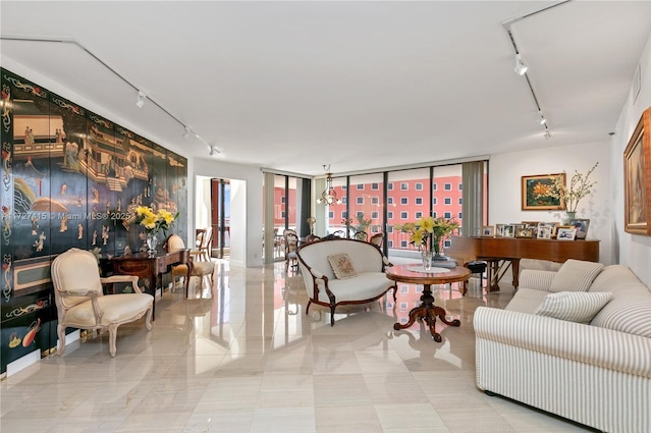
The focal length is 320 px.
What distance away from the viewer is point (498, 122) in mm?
4697

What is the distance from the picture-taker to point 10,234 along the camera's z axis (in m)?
2.81

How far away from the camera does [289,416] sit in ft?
7.15

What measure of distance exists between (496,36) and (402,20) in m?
0.81

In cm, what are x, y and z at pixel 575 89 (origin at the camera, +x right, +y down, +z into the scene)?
(274, -140, 347)

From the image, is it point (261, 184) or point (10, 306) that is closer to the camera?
point (10, 306)

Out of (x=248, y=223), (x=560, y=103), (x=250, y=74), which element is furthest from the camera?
(x=248, y=223)

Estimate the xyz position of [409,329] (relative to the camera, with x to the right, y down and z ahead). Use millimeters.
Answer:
(1018, 1378, 3849)

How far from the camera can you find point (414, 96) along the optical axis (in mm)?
3669

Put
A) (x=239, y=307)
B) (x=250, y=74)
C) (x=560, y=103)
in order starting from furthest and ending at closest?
(x=239, y=307) → (x=560, y=103) → (x=250, y=74)

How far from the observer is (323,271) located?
4.75m

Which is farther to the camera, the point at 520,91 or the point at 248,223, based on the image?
the point at 248,223

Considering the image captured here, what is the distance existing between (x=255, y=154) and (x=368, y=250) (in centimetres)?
348

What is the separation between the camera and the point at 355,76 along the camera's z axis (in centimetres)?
316

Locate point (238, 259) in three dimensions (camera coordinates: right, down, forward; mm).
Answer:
(-2446, 1211, 8948)

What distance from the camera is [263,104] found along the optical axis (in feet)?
12.9

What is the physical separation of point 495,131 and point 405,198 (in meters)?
3.87

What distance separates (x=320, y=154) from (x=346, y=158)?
0.79 meters

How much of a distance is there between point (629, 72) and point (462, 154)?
392 cm

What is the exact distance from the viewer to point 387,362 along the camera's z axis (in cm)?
298

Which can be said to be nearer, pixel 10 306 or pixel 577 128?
pixel 10 306

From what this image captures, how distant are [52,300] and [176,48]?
111 inches

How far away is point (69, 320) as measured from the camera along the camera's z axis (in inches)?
122
